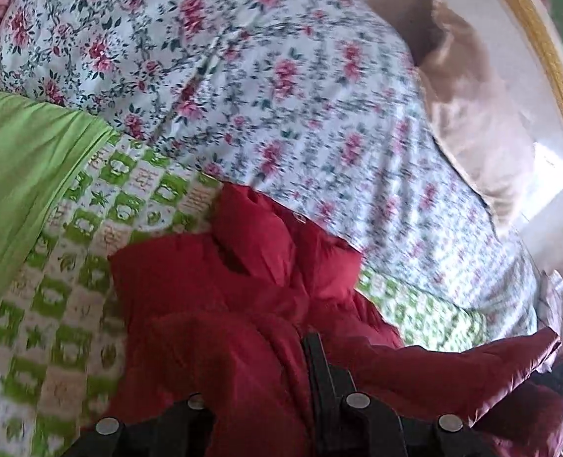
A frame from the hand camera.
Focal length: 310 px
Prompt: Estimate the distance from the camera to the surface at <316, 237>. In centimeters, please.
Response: 45.6

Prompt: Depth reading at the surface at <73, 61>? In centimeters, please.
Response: 28.0

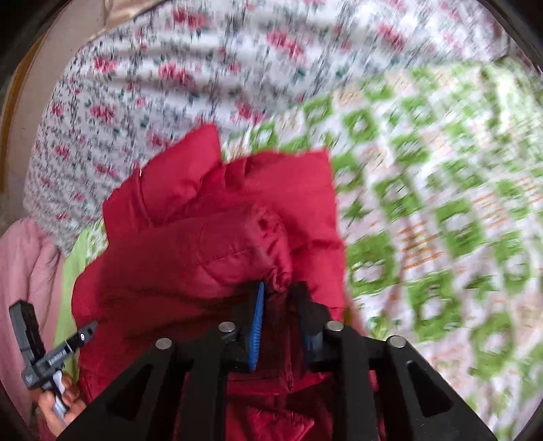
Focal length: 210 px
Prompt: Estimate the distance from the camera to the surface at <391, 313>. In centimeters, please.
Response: 11.9

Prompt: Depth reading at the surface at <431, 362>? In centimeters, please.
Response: 8.4

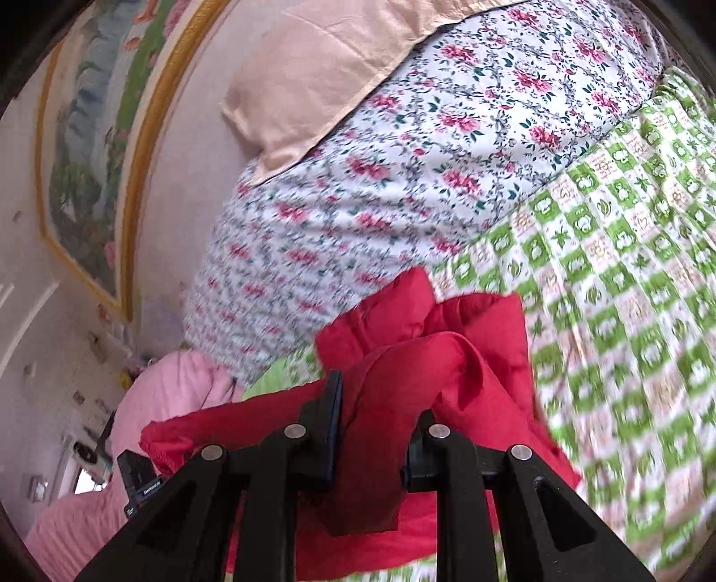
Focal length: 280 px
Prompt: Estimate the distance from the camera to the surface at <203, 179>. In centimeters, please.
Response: 61.9

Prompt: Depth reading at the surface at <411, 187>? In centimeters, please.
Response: 36.3

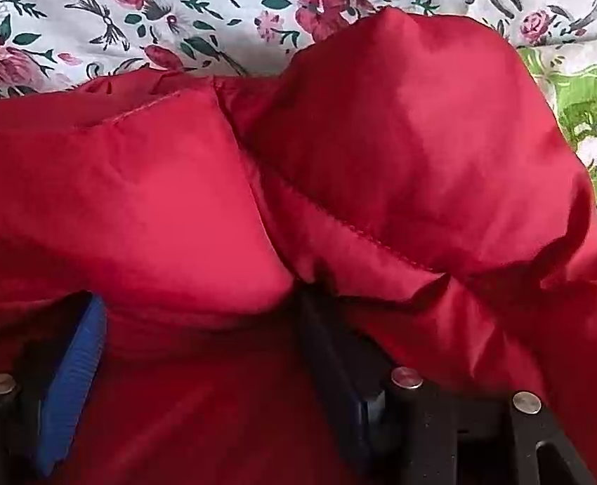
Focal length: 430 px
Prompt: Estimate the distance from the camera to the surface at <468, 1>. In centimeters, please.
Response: 11.8

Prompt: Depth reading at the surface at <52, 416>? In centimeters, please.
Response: 6.7

